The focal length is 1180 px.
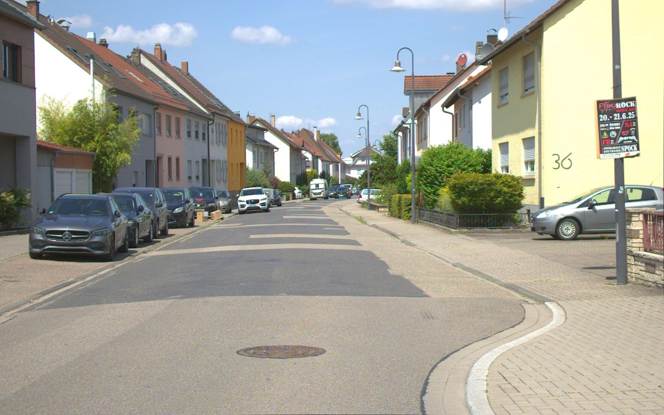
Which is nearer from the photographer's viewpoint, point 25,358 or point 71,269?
point 25,358

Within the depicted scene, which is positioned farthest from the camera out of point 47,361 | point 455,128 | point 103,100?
point 455,128

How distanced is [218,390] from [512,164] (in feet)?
126

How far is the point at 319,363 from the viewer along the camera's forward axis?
10430 mm

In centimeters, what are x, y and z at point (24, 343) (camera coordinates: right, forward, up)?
(-322, 1252, -148)

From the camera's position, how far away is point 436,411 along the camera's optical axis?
328 inches

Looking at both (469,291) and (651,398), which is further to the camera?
(469,291)

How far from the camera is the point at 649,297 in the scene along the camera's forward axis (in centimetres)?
1582

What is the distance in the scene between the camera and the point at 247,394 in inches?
351

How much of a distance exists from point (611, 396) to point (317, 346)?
3.76 m

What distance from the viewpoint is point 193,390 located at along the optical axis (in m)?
9.07

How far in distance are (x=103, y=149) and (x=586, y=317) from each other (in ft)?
146

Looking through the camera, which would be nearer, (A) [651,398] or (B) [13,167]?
(A) [651,398]

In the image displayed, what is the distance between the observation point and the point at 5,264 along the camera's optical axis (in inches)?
994

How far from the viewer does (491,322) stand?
1347cm

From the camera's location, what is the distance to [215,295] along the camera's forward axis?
16.6 m

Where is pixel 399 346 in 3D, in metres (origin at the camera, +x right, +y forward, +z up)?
(0.67, 11.45, -1.37)

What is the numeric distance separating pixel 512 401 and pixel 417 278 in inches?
449

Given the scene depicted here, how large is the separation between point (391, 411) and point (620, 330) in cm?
501

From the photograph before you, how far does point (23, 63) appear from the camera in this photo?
45.3 m

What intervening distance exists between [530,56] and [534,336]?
30241mm

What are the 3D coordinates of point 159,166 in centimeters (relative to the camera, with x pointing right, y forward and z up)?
(-1007, 7015, 217)

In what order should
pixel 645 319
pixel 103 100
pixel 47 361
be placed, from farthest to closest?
pixel 103 100 → pixel 645 319 → pixel 47 361
